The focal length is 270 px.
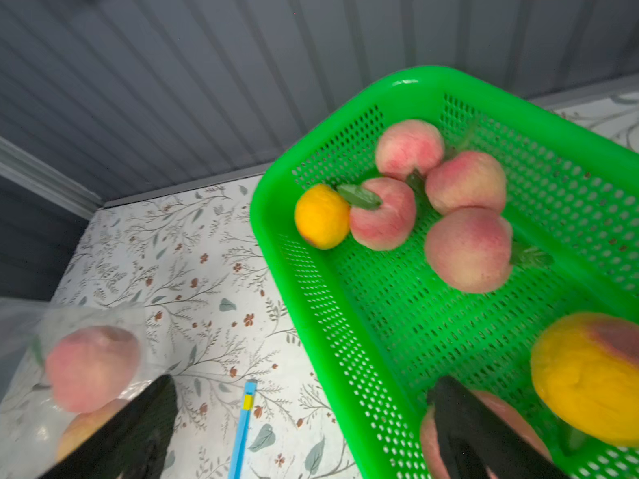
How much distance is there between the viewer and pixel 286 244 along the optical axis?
29.9 cm

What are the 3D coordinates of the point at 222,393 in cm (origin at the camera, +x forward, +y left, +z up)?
(33.2, 12.0, -17.5)

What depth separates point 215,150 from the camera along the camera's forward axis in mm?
486

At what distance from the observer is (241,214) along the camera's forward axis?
0.450m

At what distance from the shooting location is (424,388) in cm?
26.0

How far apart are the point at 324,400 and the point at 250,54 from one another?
0.391m

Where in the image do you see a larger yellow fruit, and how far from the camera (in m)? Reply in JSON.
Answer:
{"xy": [609, 376], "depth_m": 0.172}

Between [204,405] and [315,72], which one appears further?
[315,72]

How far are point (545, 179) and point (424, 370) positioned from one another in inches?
7.63

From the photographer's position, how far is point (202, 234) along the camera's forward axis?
1.518ft

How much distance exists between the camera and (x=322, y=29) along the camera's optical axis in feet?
1.022

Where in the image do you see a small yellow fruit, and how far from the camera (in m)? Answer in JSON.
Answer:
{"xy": [321, 218], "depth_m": 0.298}

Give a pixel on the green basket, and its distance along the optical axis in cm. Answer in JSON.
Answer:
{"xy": [268, 233], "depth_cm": 28.7}

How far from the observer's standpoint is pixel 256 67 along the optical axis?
1.157 feet

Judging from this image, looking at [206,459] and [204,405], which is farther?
[204,405]

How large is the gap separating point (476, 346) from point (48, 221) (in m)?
0.850

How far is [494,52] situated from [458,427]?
385mm

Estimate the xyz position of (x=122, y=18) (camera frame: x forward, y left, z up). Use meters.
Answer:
(0.313, 0.237, 0.248)

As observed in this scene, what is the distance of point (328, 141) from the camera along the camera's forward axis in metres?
0.319

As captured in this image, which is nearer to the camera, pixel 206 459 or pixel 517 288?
pixel 517 288
